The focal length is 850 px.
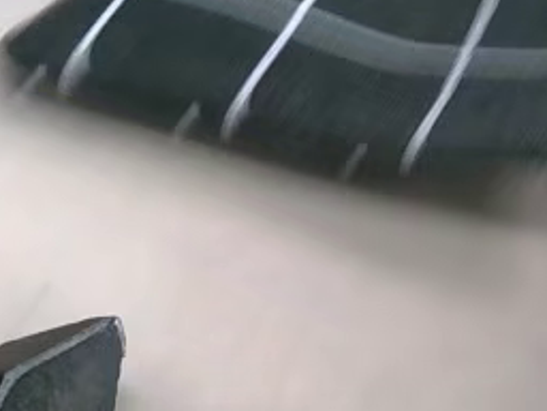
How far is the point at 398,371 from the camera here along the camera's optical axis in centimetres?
11.8

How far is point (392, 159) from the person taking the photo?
14.4 cm

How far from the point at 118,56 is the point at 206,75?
1.8 cm

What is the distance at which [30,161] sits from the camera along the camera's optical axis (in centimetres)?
15.4

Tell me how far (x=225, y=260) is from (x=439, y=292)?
1.35 inches

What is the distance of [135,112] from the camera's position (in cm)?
16.1

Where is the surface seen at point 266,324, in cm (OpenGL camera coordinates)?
(-0.1, -1.8, -12.6)

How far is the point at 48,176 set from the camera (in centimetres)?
15.1

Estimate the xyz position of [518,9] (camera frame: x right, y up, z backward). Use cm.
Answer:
(4.8, 3.8, -16.6)

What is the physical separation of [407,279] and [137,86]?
0.204ft

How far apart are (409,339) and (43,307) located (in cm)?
5.5

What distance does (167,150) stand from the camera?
0.155 meters

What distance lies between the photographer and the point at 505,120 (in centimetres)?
14.5

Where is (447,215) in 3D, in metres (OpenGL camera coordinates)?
(0.030, -0.002, -0.141)

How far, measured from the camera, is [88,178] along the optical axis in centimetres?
15.1

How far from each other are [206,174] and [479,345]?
0.187 ft

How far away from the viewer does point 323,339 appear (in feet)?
0.404

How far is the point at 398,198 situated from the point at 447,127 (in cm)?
1.5
